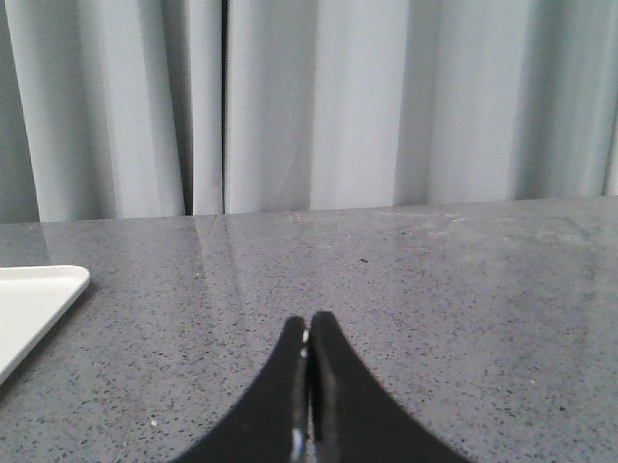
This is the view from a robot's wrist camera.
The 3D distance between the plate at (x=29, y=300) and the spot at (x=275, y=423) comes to 16.0 in.
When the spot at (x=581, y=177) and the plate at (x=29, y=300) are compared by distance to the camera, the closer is the plate at (x=29, y=300).
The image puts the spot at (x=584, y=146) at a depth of 26.6 in.
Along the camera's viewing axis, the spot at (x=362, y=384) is 3.2 in out.
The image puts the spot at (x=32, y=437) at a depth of 10.0 in.
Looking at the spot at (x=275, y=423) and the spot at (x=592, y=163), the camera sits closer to the spot at (x=275, y=423).
